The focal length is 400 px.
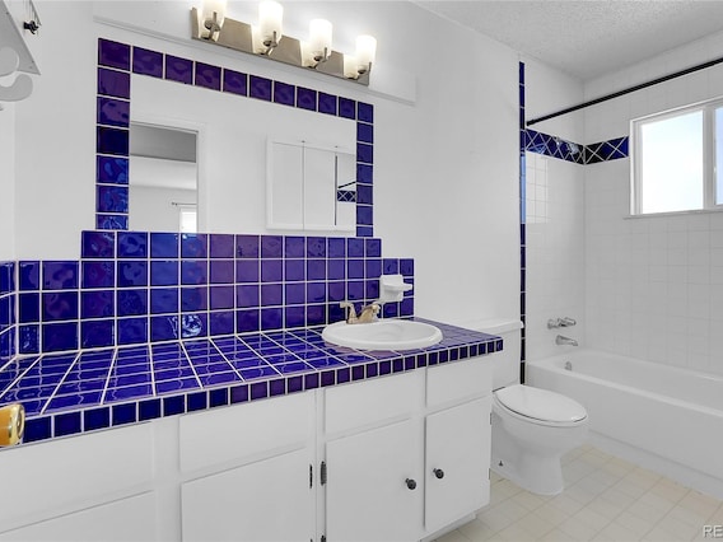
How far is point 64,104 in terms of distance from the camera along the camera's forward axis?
138 cm

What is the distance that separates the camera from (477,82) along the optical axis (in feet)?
7.72

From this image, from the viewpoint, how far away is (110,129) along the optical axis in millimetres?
1441

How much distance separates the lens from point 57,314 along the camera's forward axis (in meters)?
1.37

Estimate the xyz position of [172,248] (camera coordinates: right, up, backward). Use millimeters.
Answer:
(-700, 83, -1534)

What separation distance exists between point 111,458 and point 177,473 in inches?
6.3

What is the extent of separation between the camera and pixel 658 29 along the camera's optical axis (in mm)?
2317

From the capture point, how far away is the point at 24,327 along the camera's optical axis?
1.33 metres

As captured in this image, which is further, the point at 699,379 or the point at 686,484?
the point at 699,379

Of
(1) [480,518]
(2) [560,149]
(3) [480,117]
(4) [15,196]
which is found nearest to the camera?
(4) [15,196]

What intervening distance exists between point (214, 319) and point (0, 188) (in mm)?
752

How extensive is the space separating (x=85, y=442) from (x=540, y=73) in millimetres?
3084

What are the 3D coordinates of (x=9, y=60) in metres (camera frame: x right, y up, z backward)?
(-0.73, 0.44, -0.87)

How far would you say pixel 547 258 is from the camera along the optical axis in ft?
9.00

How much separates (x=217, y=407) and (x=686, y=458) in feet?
7.47

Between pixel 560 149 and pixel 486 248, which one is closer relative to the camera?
pixel 486 248

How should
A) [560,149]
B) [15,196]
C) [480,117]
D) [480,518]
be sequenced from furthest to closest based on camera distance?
[560,149]
[480,117]
[480,518]
[15,196]

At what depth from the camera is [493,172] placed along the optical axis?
2.43 meters

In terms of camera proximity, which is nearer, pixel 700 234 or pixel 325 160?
pixel 325 160

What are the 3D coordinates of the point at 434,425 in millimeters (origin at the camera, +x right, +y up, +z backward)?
(271, -567, -1473)

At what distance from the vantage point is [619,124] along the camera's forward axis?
280 centimetres

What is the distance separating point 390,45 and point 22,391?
79.2 inches

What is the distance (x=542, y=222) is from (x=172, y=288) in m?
2.30
